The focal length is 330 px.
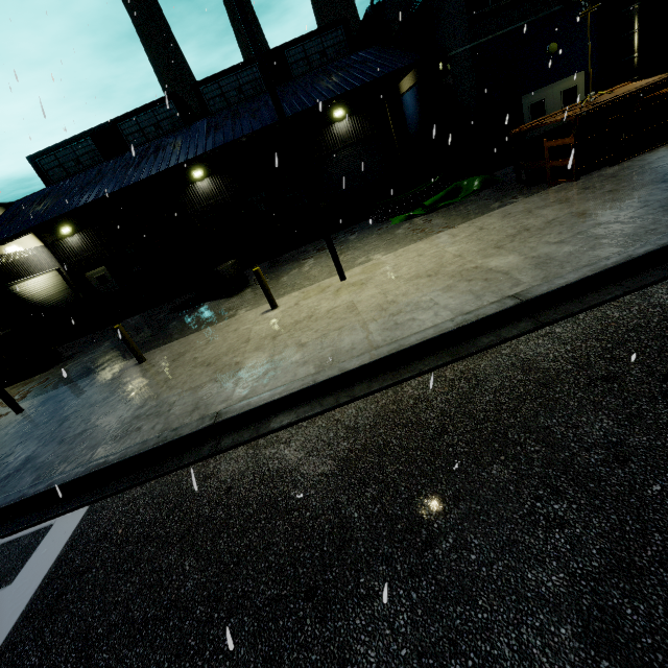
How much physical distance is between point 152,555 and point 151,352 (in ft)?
24.2

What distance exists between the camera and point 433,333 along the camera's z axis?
199 inches

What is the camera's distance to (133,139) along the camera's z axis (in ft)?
74.1

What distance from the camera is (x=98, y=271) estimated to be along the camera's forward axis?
22750 millimetres

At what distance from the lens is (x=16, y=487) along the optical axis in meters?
5.69

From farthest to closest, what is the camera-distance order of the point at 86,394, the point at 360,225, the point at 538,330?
the point at 360,225 → the point at 86,394 → the point at 538,330

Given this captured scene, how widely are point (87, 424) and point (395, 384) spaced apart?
6.53 metres

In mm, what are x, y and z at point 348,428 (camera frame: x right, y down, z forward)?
(184, 1232, 4355)

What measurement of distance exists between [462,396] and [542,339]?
1437 millimetres

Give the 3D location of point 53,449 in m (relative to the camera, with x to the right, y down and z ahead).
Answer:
(-5.45, 2.24, 6.50)

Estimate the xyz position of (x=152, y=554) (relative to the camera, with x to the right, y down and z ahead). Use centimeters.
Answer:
(-202, 247, 373)

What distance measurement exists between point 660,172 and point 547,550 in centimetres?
925

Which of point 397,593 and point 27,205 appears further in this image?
point 27,205

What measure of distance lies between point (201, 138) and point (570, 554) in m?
20.8

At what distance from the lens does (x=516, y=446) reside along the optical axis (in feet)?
10.7

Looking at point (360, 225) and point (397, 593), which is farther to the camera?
point (360, 225)

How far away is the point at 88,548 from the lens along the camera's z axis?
419 centimetres

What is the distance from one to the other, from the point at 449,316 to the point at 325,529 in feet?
11.8

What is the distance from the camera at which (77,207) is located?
51.9 ft

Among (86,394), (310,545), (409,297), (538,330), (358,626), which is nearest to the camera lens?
(358,626)

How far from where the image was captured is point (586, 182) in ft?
29.1

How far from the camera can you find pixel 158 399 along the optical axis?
6758 millimetres

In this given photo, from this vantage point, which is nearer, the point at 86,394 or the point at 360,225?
the point at 86,394
